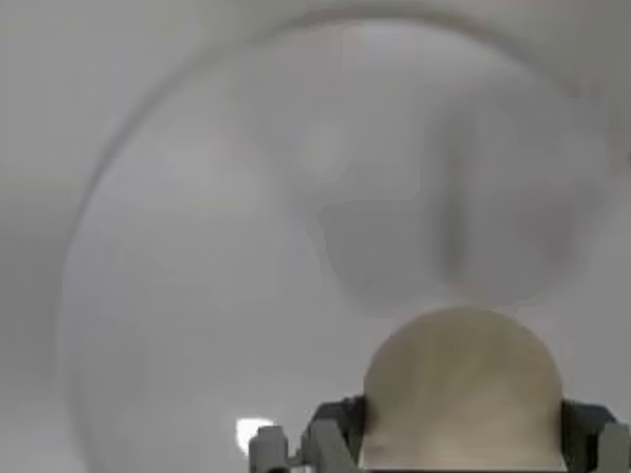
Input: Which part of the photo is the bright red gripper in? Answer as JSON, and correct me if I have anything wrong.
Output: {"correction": "The gripper is not bright red; it is black and grey.", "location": "bottom edge, right of centre"}
Input: Estimate depth: the point at x=57, y=157. (Unit: metres)
Output: 0.335 m.
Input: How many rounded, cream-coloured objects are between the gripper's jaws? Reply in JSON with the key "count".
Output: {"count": 1}
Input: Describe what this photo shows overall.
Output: A gripper at the bottom edge holds a pale, rounded object over a large, round, whitish surface that looks like a plate. The picture is blurry, with soft grey shadows and a small bright spot near the gripper.
Input: What is the true 3D distance from the white plate near x=200, y=294 to the point at x=225, y=159 (metres)?
Output: 0.067 m.
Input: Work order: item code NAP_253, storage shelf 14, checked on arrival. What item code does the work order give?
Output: The item code in the work order is NAP_253.
